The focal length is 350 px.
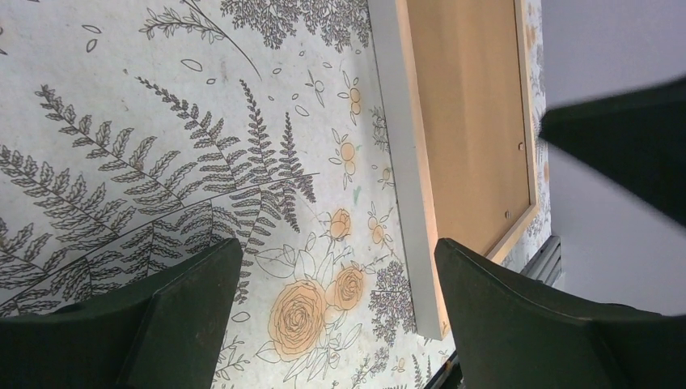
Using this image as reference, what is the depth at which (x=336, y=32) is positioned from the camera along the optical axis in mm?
203

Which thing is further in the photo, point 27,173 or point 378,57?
point 378,57

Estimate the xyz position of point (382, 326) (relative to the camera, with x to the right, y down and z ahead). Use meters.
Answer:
(0.026, 0.088, 0.238)

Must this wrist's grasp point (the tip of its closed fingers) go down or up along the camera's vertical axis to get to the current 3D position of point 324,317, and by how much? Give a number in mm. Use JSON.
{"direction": "down", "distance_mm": 48}

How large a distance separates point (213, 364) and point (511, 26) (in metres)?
0.51

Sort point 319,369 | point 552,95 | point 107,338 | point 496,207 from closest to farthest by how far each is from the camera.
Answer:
point 107,338
point 319,369
point 496,207
point 552,95

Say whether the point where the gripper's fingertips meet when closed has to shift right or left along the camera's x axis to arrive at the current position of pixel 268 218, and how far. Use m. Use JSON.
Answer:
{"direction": "left", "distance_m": 0.034}

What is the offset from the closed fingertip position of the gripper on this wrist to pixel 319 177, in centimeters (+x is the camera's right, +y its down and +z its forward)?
(-1.2, -3.0, 4.4)

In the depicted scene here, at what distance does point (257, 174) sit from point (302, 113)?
44 mm

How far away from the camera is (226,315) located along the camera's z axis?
0.13 meters

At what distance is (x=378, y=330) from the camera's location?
0.23 meters

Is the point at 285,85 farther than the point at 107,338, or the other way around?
the point at 285,85

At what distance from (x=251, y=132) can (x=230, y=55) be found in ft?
0.11

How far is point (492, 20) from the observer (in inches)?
15.44

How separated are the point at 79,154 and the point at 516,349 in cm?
13.9

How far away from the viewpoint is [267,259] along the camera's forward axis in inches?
6.54

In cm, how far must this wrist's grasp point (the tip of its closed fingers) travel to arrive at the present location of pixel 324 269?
5.2

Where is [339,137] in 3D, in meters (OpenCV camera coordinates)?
(-0.003, -0.036, 0.205)

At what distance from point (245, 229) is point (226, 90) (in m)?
0.06

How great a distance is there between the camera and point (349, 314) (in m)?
0.21

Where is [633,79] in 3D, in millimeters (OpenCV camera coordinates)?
(503, -207, 598)

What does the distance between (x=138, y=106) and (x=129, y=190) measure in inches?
1.19

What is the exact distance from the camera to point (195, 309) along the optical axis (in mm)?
100

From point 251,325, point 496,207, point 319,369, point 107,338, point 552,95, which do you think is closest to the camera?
point 107,338

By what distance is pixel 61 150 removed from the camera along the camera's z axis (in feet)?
0.35

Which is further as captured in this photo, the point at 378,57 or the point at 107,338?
the point at 378,57

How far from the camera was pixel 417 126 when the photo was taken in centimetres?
23.5
